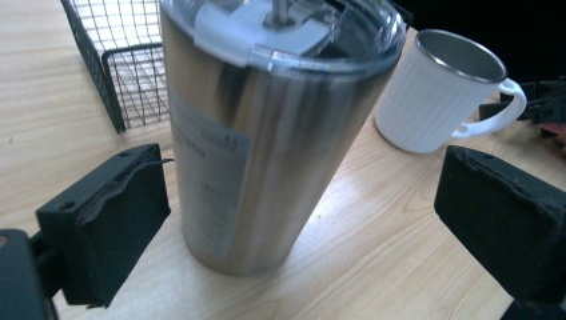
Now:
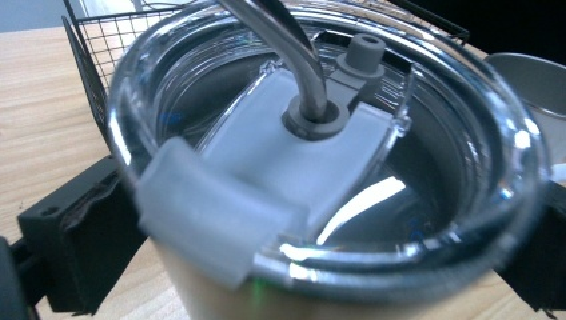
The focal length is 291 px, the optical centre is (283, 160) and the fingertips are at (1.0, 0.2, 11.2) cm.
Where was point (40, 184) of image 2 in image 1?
[27, 124]
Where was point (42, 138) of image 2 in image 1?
[23, 84]
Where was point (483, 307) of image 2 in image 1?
[407, 225]
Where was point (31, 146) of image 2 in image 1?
[13, 90]
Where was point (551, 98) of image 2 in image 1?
[466, 65]
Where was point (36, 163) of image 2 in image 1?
[20, 106]
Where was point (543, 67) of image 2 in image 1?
[462, 43]
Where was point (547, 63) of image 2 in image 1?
[462, 39]
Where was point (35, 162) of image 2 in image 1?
[19, 105]
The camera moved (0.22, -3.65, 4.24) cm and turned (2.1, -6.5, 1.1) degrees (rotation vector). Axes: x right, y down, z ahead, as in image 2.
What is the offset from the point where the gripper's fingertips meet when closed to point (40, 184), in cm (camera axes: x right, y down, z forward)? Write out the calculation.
Same point in image 1: (27, 124)
Lens distortion: small
With the camera's turn undone = (27, 124) rotated by (-2.1, 6.5, -1.1) degrees = (81, 142)
Parallax in y = 142 - 184 = -42 px
Pixels from centre = 142 - 160 = -18 px
Depth = (focal length · move down - pixels from centre · move ahead) / parallax = (291 · (-3.65) - (-18) · 4.24) / (-42) = (-1062.15 - (-76.32)) / (-42) = -985.83 / (-42) = 23.5 cm
Right of the camera ≈ -19.8 cm
Down from the camera ≈ 2.0 cm
From the fingertips = (right, down, depth) - fingertips = (-19.8, 2.0, 23.5) - (1.0, 0.2, 11.2) = (-20.8, 1.8, 12.3) cm
Would closing now pinch that exact spot? no
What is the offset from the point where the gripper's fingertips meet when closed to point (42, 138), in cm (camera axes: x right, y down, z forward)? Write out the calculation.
Same point in image 1: (23, 84)
Lens distortion: small
With the camera's turn undone = (23, 84) rotated by (-2.1, 6.5, -1.1) degrees = (78, 106)
Parallax in x = 78 - 42 = 36 px
Pixels from centre = 78 - 283 = -205 px
Depth = (focal length · move right - pixels from centre · move ahead) / parallax = (291 · 0.22 - (-205) · 4.24) / 36 = (64.02 - (-869.2)) / 36 = 933.22 / 36 = 25.9 cm
Right of the camera ≈ -21.7 cm
Down from the camera ≈ -2.0 cm
From the fingertips = (right, down, depth) - fingertips = (-21.7, -2.0, 25.9) - (1.0, 0.2, 11.2) = (-22.7, -2.2, 14.7) cm
Would closing now pinch that exact spot? no
